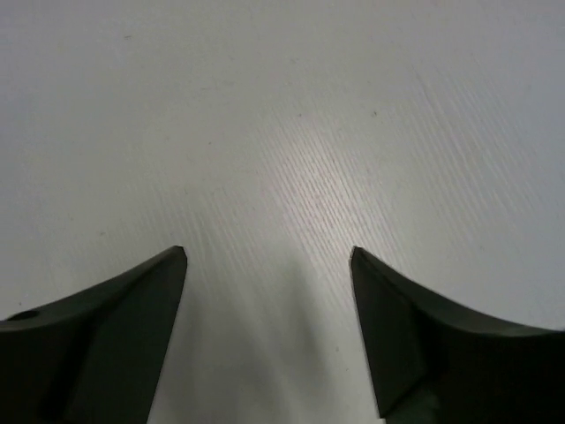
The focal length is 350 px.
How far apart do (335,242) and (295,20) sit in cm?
16.5

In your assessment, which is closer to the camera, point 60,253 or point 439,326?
point 439,326

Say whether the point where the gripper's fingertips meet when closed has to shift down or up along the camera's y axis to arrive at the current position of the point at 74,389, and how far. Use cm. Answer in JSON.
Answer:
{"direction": "down", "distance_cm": 1.9}

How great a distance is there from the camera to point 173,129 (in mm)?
242

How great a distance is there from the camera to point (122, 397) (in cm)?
9.1

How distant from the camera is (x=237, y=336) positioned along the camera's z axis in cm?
22.4

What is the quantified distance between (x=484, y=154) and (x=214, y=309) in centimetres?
21.5

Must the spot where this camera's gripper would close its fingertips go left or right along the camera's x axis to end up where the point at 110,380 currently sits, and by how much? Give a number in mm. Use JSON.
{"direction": "left", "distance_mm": 37}

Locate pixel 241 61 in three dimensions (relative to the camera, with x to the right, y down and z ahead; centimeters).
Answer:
(-3.0, -11.3, 24.9)

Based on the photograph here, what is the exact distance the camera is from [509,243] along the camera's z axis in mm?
234

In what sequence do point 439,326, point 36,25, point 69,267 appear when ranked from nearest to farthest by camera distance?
point 439,326
point 69,267
point 36,25

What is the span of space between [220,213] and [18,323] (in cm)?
17.0

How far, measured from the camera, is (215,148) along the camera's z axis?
0.788 ft

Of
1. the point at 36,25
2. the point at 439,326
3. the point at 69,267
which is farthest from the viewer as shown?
the point at 36,25

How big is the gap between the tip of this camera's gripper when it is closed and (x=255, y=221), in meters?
0.087

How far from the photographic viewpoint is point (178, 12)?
25.3 centimetres

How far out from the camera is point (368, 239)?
23.3cm

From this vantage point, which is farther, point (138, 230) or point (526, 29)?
point (526, 29)

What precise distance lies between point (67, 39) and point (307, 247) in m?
0.231

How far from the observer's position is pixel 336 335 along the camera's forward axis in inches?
8.87

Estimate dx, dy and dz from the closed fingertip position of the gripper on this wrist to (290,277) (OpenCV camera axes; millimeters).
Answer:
(11, 23, 80)

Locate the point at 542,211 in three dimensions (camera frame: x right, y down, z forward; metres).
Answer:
(0.180, -0.004, 0.237)

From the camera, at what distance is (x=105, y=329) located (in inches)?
3.23

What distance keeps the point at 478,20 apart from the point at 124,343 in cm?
30.7

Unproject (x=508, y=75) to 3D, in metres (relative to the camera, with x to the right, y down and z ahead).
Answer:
(0.165, -0.104, 0.250)

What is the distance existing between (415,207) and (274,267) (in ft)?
0.344

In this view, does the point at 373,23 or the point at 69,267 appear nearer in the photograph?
the point at 69,267
